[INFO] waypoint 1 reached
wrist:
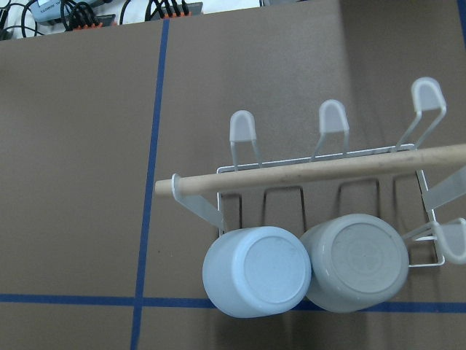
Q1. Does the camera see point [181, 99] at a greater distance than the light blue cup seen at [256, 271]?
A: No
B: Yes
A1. B

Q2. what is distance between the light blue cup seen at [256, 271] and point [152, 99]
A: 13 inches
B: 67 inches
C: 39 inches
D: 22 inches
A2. A

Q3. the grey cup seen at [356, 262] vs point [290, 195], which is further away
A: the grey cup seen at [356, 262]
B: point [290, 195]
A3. B

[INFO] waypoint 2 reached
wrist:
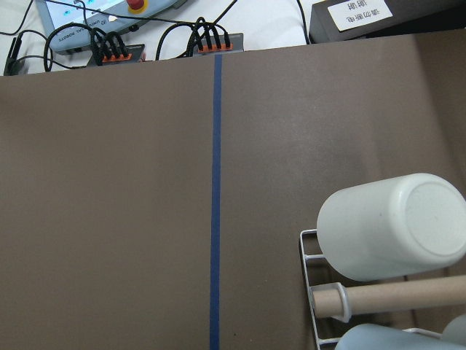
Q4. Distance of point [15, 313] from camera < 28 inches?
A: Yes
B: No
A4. A

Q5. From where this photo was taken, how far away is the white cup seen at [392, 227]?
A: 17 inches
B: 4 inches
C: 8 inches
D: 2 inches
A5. C

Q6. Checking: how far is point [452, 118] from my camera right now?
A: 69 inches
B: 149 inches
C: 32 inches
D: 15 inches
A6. D

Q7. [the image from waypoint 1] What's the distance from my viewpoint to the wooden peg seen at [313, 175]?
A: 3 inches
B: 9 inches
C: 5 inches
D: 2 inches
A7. B

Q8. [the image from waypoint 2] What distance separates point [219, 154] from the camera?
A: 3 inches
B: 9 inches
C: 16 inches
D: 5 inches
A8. C

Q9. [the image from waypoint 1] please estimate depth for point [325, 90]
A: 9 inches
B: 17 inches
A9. B

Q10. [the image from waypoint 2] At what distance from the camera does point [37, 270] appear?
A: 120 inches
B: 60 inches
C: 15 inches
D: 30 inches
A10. C

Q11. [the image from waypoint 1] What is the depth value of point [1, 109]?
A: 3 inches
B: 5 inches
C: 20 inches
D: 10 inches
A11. C

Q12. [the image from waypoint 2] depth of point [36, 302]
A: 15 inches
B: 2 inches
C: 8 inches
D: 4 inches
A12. A

